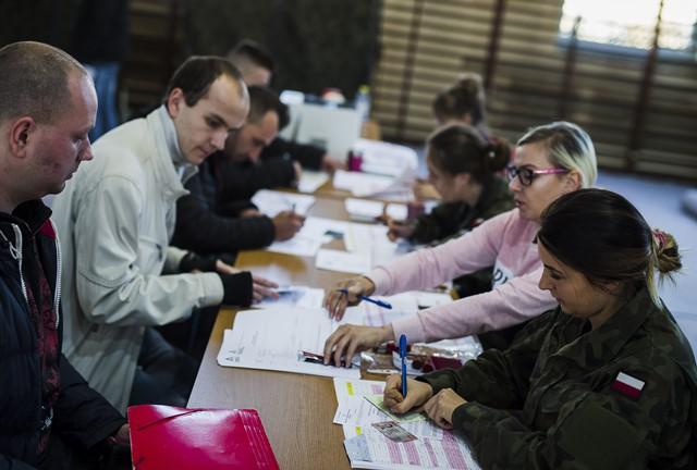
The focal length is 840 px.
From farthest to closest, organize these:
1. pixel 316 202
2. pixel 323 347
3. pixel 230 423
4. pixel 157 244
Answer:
pixel 316 202
pixel 157 244
pixel 323 347
pixel 230 423

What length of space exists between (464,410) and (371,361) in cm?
44

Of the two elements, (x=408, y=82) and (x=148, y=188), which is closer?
(x=148, y=188)

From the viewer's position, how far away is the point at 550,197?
2484 mm

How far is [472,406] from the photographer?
1781 mm

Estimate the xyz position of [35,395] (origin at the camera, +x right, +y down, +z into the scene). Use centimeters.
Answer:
(-64, 33, 171)

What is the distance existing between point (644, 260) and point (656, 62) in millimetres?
7821

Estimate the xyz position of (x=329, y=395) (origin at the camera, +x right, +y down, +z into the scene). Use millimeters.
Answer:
(-44, 371, 1937)

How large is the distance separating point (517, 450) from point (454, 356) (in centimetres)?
66

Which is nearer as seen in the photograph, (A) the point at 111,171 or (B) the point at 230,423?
(B) the point at 230,423

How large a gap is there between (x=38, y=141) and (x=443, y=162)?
2.07 meters

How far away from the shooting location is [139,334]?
2.58 metres

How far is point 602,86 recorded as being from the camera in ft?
29.3

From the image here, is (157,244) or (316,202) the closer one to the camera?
(157,244)

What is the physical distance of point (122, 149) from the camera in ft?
8.20

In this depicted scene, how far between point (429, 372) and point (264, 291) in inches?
25.3

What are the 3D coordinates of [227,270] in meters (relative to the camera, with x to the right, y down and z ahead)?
(-0.41, 0.12, 2.81)

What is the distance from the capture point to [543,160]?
249 cm

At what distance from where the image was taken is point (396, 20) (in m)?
8.87

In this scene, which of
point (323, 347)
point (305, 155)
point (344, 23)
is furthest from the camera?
point (344, 23)

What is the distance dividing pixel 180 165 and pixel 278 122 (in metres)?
1.26

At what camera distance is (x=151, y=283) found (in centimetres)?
242

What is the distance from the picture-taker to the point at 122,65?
8461 millimetres
